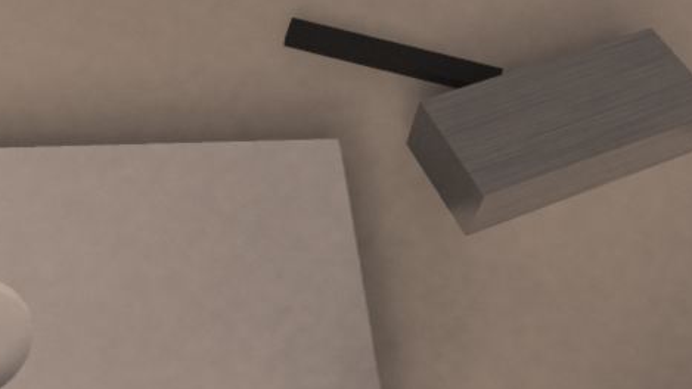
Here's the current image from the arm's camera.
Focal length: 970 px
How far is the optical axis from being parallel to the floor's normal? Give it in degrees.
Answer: Approx. 35°.
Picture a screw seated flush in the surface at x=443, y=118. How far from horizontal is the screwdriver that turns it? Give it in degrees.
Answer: Approx. 89°.
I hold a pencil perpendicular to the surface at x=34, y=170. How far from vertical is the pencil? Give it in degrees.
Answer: Approx. 0°.
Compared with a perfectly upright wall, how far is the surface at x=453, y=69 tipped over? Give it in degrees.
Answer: Approx. 89°.
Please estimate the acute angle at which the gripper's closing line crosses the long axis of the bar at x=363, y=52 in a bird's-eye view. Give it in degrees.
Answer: Approx. 14°.
